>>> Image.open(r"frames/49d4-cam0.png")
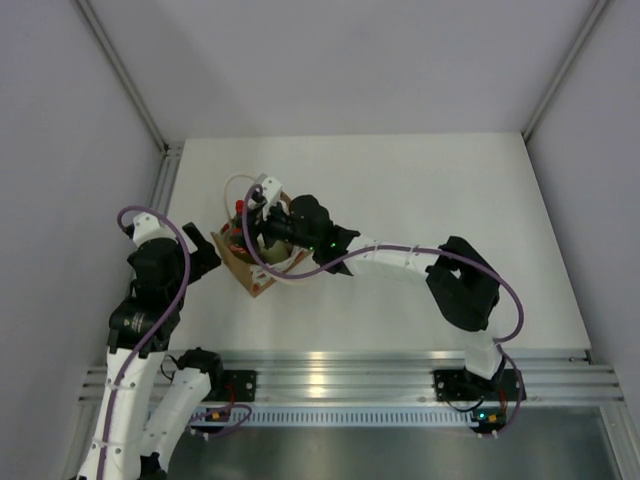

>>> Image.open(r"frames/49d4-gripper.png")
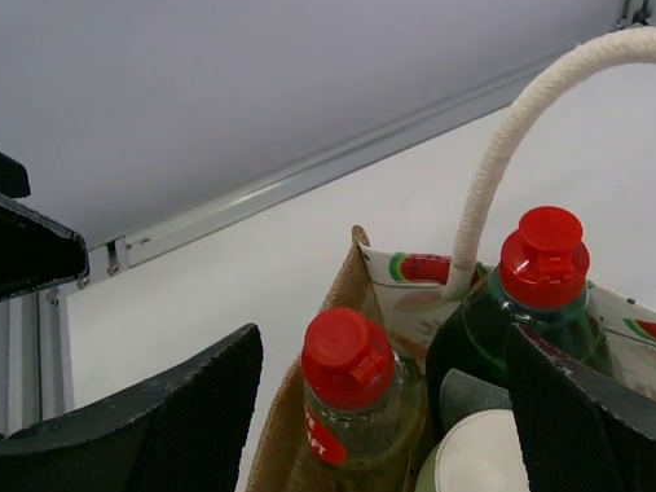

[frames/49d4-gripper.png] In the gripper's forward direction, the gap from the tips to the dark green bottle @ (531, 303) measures 22mm.
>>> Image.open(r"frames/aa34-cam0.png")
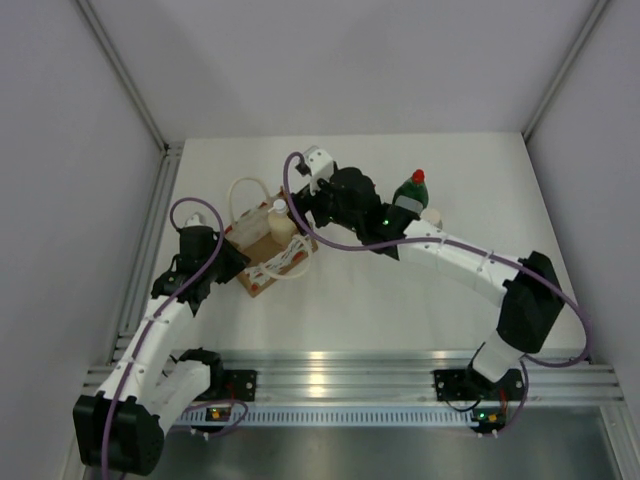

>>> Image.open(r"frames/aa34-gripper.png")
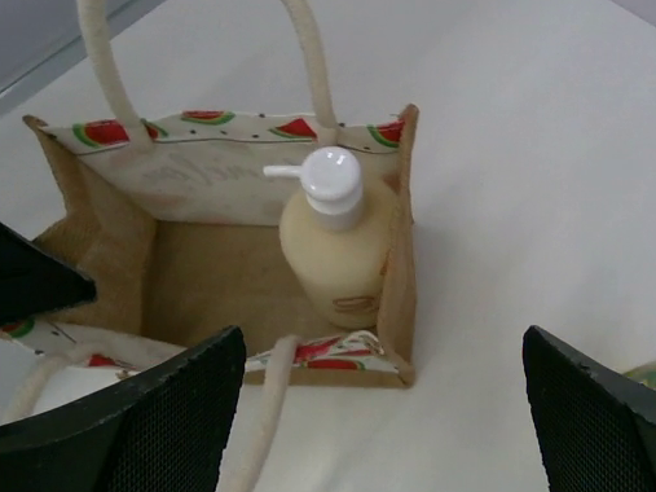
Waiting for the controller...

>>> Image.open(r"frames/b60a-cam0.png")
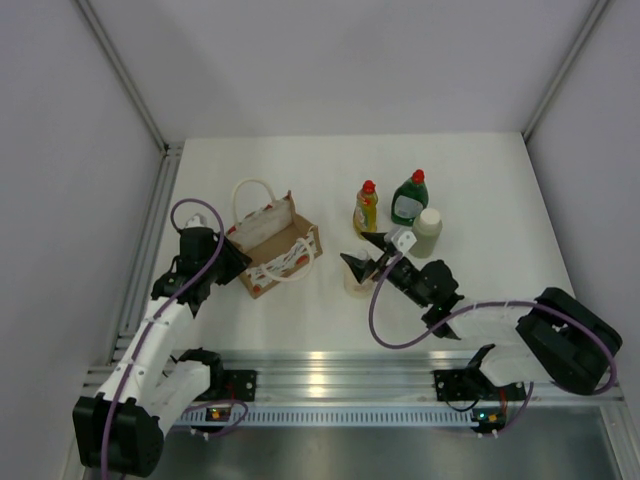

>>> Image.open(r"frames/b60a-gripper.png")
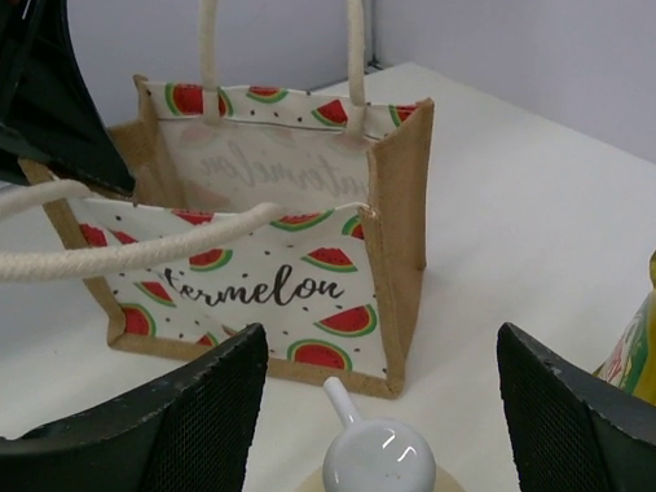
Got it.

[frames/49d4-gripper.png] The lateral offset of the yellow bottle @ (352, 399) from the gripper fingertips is 10mm to the left.
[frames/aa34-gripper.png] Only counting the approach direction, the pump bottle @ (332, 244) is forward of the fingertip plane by 109mm.
